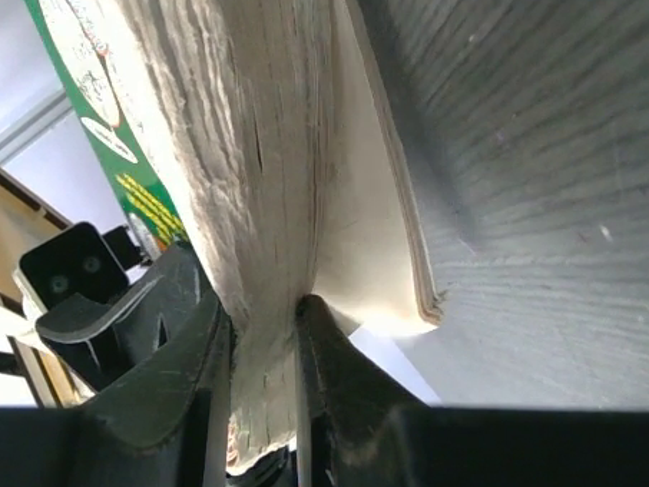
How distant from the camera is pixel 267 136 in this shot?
0.119 meters

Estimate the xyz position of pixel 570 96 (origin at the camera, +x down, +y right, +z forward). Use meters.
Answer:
(-0.021, 0.035, 0.091)

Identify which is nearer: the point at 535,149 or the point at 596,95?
the point at 596,95

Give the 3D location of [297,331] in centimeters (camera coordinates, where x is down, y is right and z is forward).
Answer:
(1.7, -0.6, 12.2)

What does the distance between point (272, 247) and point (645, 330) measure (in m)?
0.076

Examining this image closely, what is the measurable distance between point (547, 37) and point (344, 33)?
0.046 m

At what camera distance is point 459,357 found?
383mm

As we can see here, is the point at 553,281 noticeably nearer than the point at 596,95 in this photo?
No

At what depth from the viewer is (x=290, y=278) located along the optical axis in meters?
0.136

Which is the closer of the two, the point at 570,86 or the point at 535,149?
the point at 570,86

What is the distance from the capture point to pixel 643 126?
0.268ft

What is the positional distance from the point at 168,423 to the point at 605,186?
2.95 inches

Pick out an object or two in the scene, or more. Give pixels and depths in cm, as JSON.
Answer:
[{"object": "page block", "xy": [207, 62], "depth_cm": 11.0}]

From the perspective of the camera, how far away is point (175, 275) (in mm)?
193

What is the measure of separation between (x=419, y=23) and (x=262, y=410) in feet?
0.304

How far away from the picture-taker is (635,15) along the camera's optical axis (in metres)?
0.069

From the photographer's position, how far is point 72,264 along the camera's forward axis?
0.289 meters

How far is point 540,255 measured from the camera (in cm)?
14.8
